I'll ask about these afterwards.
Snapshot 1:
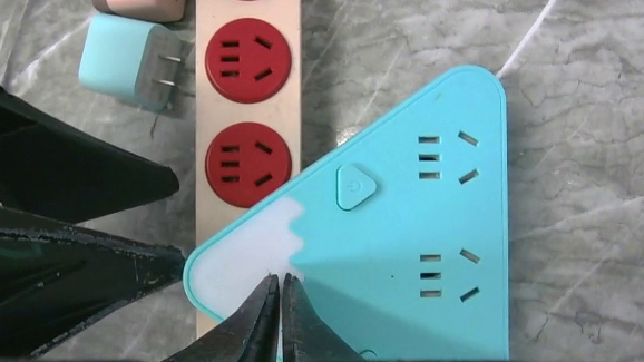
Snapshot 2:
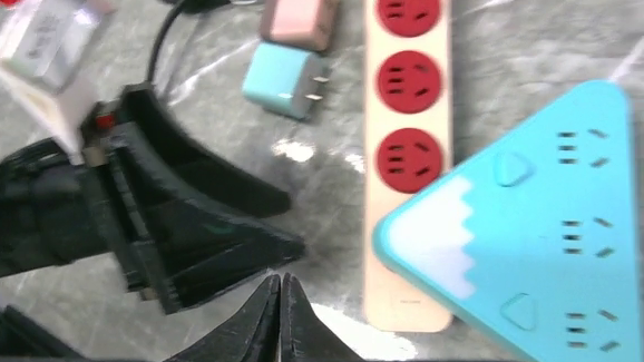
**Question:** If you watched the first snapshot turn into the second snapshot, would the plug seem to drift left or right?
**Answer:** right

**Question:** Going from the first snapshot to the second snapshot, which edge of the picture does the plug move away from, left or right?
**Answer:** left

